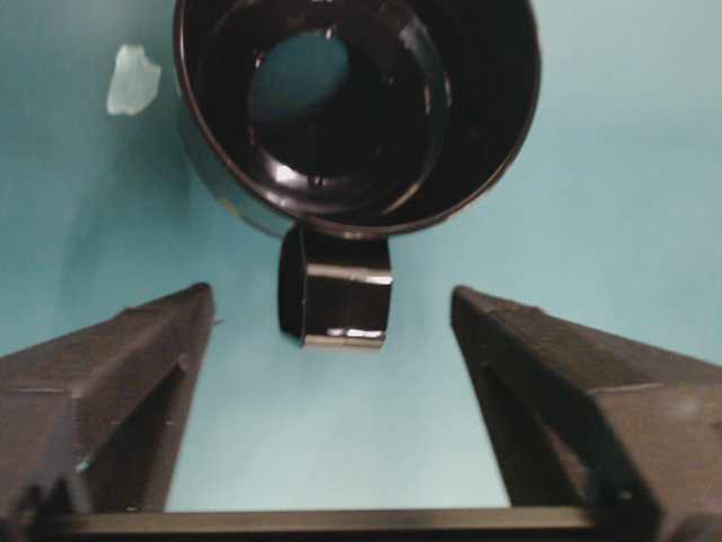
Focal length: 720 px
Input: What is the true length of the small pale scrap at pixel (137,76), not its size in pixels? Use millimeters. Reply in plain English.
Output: Lengthwise, the small pale scrap at pixel (137,76) comes in at around 18 millimeters.
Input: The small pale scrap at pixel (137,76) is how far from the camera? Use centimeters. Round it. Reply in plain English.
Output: Along the camera's viewing axis, the small pale scrap at pixel (137,76) is 19 centimeters out.
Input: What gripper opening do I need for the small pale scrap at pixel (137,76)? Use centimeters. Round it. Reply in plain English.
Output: The real width of the small pale scrap at pixel (137,76) is roughly 1 centimeter.
